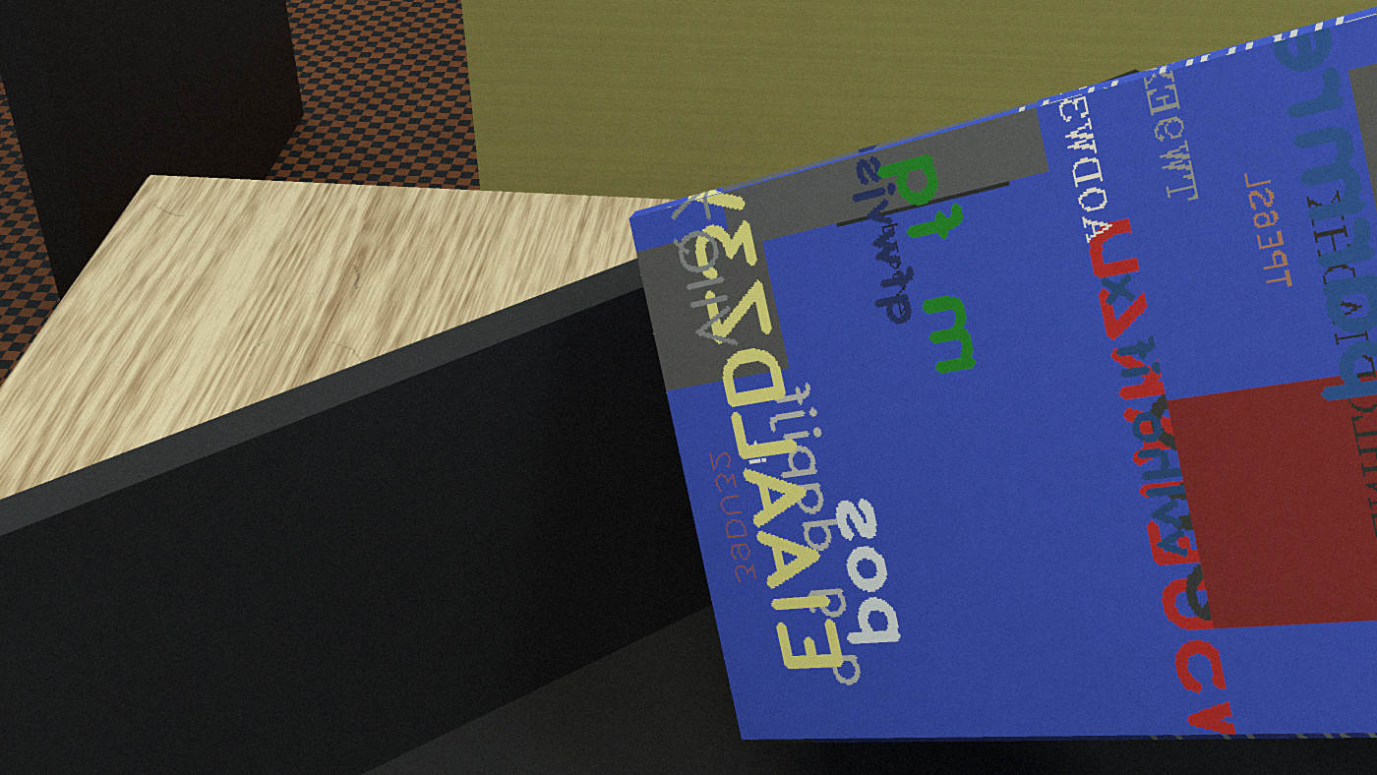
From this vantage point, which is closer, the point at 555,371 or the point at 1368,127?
the point at 1368,127

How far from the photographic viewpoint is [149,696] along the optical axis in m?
0.274

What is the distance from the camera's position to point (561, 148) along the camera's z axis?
0.859 m

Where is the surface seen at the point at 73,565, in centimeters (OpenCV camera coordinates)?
(-8.2, 2.4, 25.5)

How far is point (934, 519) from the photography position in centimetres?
23.8

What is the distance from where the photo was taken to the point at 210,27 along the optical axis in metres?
2.077

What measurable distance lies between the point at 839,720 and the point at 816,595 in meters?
0.017

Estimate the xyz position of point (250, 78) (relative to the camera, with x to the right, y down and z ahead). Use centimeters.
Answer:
(-50.9, -35.9, 220.7)

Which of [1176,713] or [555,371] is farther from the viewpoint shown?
[555,371]

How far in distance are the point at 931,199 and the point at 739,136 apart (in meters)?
0.620

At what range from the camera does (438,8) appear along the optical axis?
2657 millimetres

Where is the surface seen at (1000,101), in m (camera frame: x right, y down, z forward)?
(0.134, -0.123, 0.818)

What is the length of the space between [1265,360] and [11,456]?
0.871 feet

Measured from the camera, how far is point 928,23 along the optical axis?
80.0 cm

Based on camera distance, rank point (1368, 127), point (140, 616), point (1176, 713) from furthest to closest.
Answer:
point (140, 616) > point (1176, 713) > point (1368, 127)

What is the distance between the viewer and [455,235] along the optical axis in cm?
44.5

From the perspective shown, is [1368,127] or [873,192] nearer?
[1368,127]

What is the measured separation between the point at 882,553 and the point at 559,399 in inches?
2.67

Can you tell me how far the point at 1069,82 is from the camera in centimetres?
80.8

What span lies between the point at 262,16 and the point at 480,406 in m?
2.054

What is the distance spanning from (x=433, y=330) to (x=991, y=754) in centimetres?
16.5

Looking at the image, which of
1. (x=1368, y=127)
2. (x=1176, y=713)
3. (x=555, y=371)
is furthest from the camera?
(x=555, y=371)

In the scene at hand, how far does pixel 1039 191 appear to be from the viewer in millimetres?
220
